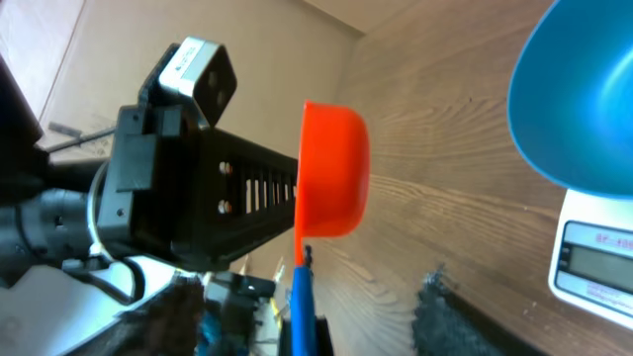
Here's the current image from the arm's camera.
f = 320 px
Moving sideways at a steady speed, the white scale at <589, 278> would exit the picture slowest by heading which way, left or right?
Left

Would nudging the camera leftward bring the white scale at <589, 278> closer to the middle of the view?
No

